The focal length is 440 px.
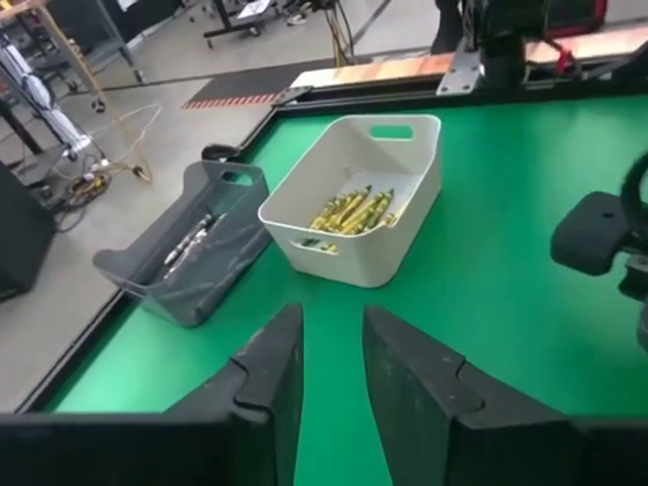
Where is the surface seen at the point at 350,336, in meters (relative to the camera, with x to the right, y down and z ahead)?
(0.023, 0.086, 0.404)

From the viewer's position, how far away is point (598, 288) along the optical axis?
1.217ft

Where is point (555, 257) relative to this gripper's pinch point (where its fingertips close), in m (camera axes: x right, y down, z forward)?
(0.153, -0.010, 0.194)

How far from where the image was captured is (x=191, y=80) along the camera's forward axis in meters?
3.711

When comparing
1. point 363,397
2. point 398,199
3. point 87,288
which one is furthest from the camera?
point 87,288

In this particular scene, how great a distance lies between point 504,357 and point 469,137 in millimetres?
319

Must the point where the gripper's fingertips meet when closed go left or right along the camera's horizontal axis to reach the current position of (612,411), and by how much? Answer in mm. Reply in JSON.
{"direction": "right", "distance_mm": 190}

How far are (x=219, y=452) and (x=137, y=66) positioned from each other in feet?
17.091

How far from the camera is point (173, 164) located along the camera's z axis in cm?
269.8

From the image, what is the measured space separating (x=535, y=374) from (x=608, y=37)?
529 mm

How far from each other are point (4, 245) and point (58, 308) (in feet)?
1.601

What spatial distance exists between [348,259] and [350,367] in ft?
0.322

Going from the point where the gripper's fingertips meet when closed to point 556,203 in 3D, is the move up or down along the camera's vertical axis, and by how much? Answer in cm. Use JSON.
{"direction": "up", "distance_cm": 6.0}

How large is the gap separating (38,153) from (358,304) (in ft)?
11.934

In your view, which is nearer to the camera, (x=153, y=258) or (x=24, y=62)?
(x=153, y=258)

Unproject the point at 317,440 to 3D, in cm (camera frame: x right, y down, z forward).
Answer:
(-0.5, 15.6, 34.2)

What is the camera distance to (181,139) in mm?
2925

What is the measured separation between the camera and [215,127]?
9.511ft

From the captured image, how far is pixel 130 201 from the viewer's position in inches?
99.27

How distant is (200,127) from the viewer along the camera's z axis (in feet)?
9.749

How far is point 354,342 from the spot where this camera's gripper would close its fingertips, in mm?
298

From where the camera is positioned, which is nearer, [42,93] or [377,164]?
[377,164]

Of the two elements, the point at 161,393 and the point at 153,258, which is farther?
the point at 153,258

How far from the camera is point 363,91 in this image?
0.741 m

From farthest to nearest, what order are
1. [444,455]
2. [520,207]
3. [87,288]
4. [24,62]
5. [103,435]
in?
[24,62] → [87,288] → [520,207] → [444,455] → [103,435]

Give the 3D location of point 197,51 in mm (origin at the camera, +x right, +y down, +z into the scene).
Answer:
(-1235, -1865, 4195)

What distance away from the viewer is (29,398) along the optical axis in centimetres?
44.5
